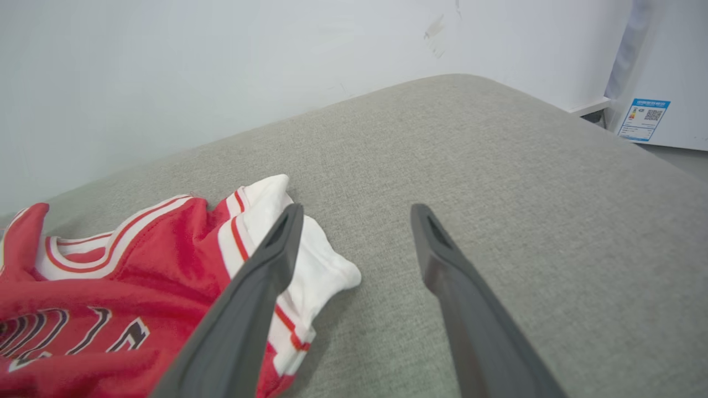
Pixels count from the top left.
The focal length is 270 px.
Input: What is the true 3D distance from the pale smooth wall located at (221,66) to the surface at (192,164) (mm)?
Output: Around 255mm.
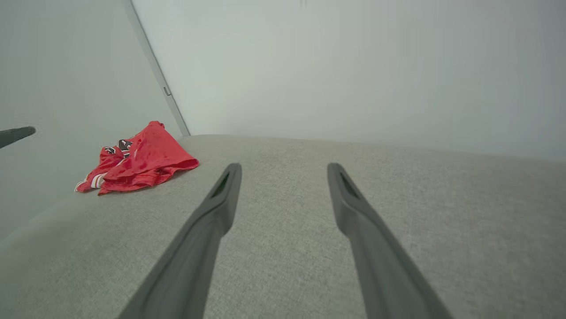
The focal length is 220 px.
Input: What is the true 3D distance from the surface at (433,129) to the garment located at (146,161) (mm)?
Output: Around 578mm.
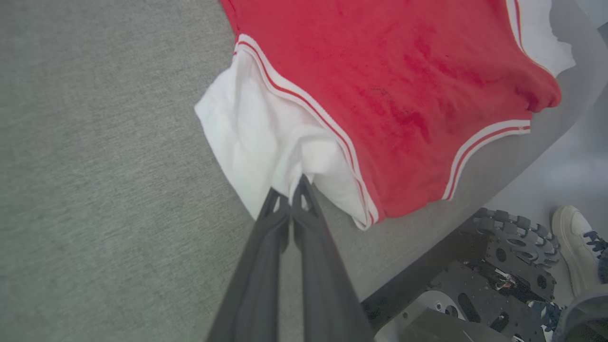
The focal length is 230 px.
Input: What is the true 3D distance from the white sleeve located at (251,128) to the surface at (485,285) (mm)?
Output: Around 529mm.
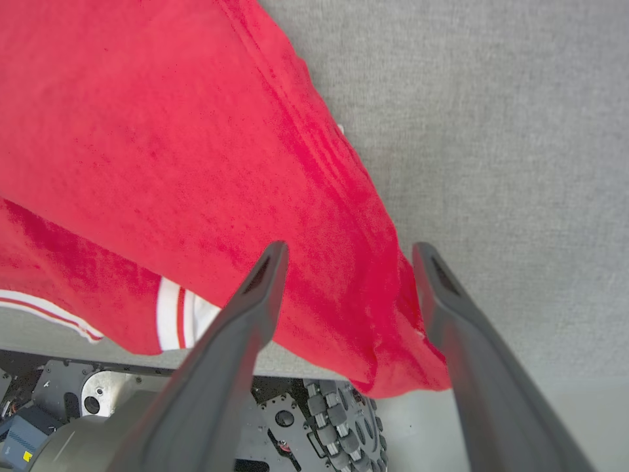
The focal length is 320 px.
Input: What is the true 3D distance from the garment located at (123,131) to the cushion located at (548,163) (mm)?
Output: Around 210mm.
